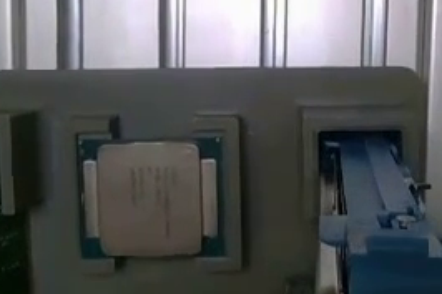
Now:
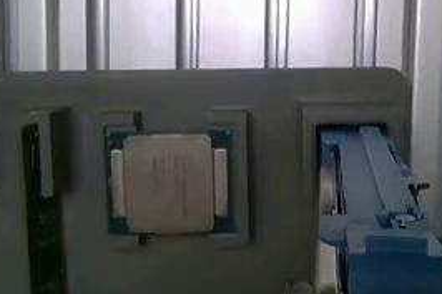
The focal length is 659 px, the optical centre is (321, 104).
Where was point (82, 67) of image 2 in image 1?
[52, 66]
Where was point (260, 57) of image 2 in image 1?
[254, 55]
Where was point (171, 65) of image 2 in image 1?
[154, 64]
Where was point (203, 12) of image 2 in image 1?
[190, 4]
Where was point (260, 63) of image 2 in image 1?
[254, 62]
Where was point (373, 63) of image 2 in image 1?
[382, 62]
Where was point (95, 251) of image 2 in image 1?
[66, 276]
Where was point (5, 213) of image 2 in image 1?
out of view
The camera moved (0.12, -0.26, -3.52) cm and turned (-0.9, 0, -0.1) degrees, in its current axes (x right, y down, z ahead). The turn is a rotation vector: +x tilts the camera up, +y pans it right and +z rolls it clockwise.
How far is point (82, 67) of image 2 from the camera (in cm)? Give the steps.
Same point in image 1: (52, 66)
Lens distortion: small
With the camera's turn undone = (52, 66) rotated by (0.9, 0, 0.1) degrees = (52, 55)
Disparity in x = 52 - 82 = -30 px
Pixels from centre = 52 - 321 = -269 px
Depth = (focal length * move right - pixels from centre * move ahead) / disparity = (659 * 0.12 - (-269) * (-3.52)) / (-30) = (79.08 - 946.88) / (-30) = -867.8 / (-30) = 28.9 cm
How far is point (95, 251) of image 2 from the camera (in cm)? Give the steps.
Same point in image 1: (66, 276)
Lens distortion: small
With the camera's turn undone = (66, 276) rotated by (0.9, 0, 0.1) degrees = (67, 265)
Disparity in x = 67 - 95 = -28 px
Pixels from centre = 67 - 321 = -254 px
Depth = (focal length * move right - pixels from centre * move ahead) / disparity = (659 * 0.12 - (-254) * (-3.52)) / (-28) = (79.08 - 894.08) / (-28) = -815 / (-28) = 29.1 cm
